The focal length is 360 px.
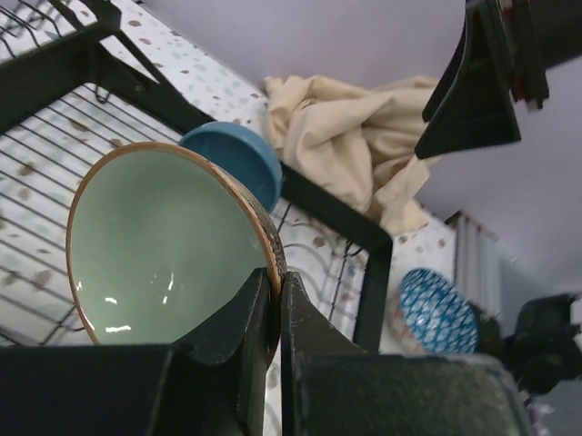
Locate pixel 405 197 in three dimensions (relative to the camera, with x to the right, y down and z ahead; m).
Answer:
(0.148, -0.032, 0.485)

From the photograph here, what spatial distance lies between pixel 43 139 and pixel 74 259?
0.911 ft

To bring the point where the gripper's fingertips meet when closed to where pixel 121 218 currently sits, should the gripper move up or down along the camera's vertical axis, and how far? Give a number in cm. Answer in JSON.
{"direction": "up", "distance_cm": 2.6}

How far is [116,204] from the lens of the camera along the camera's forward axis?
0.165m

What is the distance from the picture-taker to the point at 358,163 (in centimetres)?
48.0

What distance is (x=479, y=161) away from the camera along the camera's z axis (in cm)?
59.9

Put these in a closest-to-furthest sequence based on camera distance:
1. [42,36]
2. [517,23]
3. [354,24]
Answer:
[517,23]
[42,36]
[354,24]

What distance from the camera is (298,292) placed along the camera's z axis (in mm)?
116

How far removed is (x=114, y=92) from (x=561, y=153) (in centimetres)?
64.0

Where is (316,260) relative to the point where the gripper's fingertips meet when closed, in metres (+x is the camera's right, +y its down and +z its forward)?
(0.034, 0.026, 0.304)

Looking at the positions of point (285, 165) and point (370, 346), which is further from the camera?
point (285, 165)

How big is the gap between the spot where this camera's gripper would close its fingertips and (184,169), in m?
0.061

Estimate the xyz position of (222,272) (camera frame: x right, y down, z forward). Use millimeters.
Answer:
(-35, 24, 168)

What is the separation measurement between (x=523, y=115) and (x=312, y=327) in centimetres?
58.5

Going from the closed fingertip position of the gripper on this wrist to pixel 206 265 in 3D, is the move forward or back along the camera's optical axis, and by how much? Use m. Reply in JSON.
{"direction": "forward", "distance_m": 0.023}

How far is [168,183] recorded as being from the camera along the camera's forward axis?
0.522 feet

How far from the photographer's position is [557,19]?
0.234 metres

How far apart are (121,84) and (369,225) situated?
0.334 m

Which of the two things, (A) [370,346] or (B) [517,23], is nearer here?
(B) [517,23]

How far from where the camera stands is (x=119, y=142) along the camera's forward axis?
0.407 m

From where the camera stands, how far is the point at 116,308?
170 mm

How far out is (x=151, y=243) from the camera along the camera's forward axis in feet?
0.572

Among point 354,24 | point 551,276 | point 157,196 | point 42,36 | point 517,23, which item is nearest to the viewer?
point 157,196

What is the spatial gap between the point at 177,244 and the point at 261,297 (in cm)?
7.7

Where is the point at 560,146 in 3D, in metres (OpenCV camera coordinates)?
(0.404, -0.114, 0.537)

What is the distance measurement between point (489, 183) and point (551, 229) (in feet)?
0.475

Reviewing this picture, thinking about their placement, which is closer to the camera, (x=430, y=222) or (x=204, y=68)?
(x=204, y=68)
